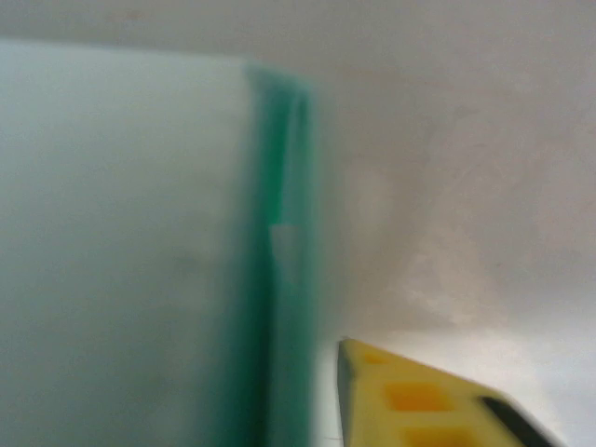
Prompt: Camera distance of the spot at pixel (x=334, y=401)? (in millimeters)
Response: I'd estimate 107 mm.

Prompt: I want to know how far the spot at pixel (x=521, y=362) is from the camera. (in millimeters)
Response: 104 mm from the camera.

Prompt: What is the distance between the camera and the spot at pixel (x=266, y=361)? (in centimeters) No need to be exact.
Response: 9 cm.

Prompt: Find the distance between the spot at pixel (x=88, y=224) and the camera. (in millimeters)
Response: Close to 82 mm.

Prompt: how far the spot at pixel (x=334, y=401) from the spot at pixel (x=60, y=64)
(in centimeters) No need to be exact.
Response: Around 11 cm, point to point.

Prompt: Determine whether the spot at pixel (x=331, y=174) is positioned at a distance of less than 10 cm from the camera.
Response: Yep

